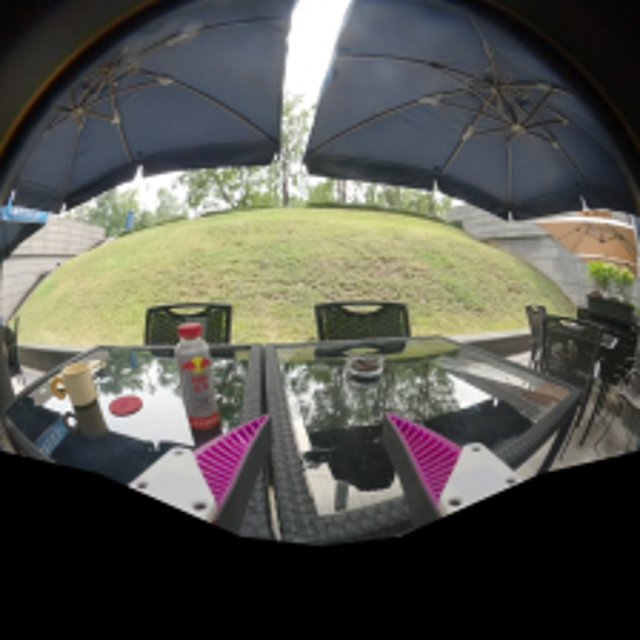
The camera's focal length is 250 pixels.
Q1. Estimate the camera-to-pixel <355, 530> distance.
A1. About 18.4 centimeters from the camera.

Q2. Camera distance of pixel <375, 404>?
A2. Around 47.7 centimeters.

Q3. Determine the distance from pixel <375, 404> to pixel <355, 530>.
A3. Around 30.7 centimeters, point to point.

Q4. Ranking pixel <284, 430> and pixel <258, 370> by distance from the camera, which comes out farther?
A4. Pixel <258, 370> is further.

